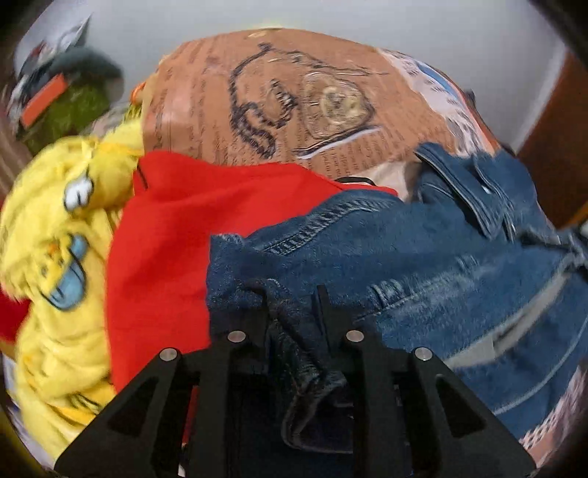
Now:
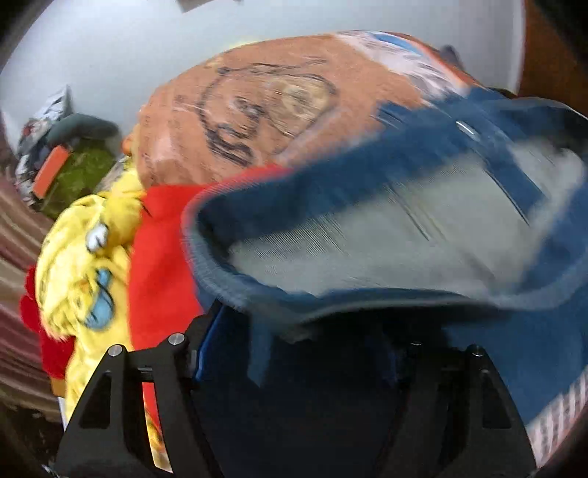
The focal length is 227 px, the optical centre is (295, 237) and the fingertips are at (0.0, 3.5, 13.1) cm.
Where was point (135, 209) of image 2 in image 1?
[127, 170]
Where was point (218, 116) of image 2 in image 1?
[250, 94]
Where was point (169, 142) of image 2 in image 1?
[189, 104]
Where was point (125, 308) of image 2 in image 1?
[100, 290]
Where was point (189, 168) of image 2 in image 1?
[203, 140]
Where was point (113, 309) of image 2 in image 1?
[84, 288]
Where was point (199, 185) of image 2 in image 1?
[209, 163]
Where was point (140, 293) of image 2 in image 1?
[121, 278]
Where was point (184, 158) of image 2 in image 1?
[201, 128]
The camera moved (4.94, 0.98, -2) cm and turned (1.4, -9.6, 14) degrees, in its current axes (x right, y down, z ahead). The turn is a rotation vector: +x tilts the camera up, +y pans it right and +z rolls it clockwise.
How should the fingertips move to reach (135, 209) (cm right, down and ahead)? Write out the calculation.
Same point in image 1: (127, 170)
Lens distortion: noticeable, but triangulation still works here
Without the rotation = (127, 170) rotated by (-1.4, 9.6, -14) degrees = (171, 216)
Parallax in x = 171 - 135 = 36 px
Pixels from centre = 171 - 295 = -124 px
Depth = (focal length * move right - pixels from centre * move ahead) / parallax = (227 * 4.94 - (-124) * (-2)) / 36 = (1121.38 - 248) / 36 = 873.38 / 36 = 24.3 cm
Right of the camera: about -21.0 cm
Down from the camera: about -3.6 cm
Offset = (right, down, depth) - fingertips = (-21.0, -3.6, 24.3) - (0.0, 3.5, 13.1) = (-21.0, -7.1, 11.2) cm
Between the fingers? no
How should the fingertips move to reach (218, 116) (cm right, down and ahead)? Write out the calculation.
Same point in image 1: (250, 94)
Lens distortion: noticeable, but triangulation still works here
Without the rotation = (250, 94) rotated by (-1.4, 9.6, -14) degrees = (258, 116)
Parallax in x = 258 - 218 = 40 px
Pixels from centre = 258 - 295 = -37 px
Depth = (focal length * move right - pixels from centre * move ahead) / parallax = (227 * 4.94 - (-37) * (-2)) / 40 = (1121.38 - 74) / 40 = 1047.38 / 40 = 26.2 cm
Right of the camera: about -10.3 cm
Down from the camera: about -16.2 cm
Offset = (right, down, depth) - fingertips = (-10.3, -16.2, 26.2) - (0.0, 3.5, 13.1) = (-10.3, -19.7, 13.1) cm
Between the fingers? no
